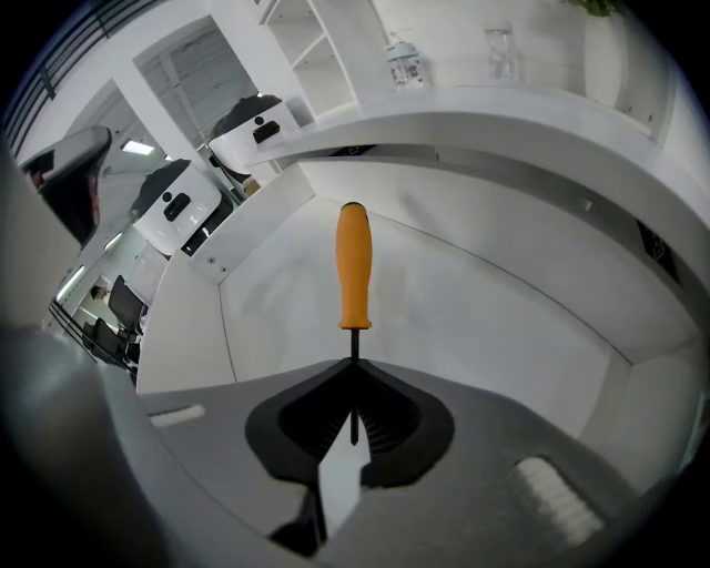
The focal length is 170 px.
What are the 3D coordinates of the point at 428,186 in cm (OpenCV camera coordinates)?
(6.4, -8.1, 12.9)

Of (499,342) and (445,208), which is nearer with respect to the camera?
(499,342)

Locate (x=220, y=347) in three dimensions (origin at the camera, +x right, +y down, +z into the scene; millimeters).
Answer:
(-177, 90, 175)

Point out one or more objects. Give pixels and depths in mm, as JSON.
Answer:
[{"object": "white open drawer", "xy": [465, 323], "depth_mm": 119}, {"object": "screwdriver", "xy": [353, 266], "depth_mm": 112}]

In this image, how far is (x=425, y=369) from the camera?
0.372 ft

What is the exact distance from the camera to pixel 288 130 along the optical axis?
74.9 cm

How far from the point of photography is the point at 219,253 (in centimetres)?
26.5

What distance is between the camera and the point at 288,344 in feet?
0.545

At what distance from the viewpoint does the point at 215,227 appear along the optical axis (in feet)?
2.559

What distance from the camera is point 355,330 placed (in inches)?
4.32

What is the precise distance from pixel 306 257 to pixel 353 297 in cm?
14.3

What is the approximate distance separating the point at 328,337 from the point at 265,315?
0.334ft

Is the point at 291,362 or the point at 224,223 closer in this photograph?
the point at 291,362

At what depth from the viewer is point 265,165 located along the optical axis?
11.98 inches

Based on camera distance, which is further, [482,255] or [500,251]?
[482,255]

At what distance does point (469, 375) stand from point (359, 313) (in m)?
0.095

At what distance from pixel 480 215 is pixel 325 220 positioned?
0.218m

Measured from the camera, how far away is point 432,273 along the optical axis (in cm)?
15.2
